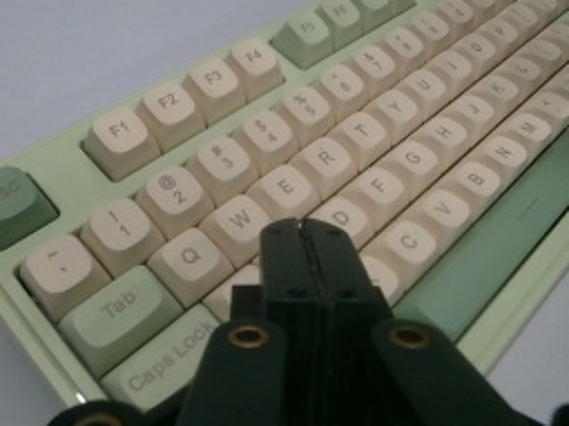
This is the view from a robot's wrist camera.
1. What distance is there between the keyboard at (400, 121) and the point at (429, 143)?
Close to 0.013 meters.
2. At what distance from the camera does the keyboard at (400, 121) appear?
Depth: 0.175 meters.
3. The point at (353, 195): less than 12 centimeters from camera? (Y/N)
N
